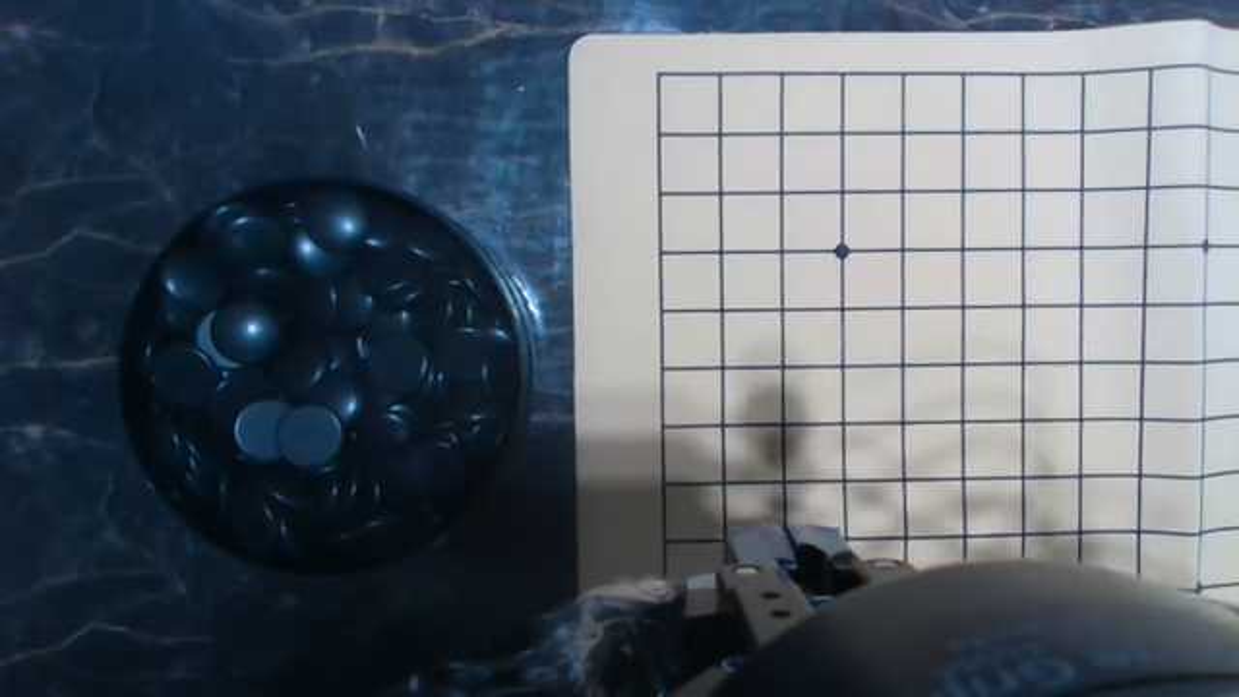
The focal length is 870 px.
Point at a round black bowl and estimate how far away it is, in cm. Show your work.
Pixel: (330, 361)
Edges: (188, 524), (452, 223)
Size in pixels = √((452 − 188)² + (524 − 223)²) = 400 px
True size ≈ 13.0 cm
Distance = focal length × true size / size in pixels = 870 × 13.0 / 400 = 28.3 cm
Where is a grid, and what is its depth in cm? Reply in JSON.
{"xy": [949, 235], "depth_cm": 34.3}
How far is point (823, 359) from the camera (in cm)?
34.3
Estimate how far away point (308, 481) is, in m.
0.288
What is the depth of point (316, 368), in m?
0.289
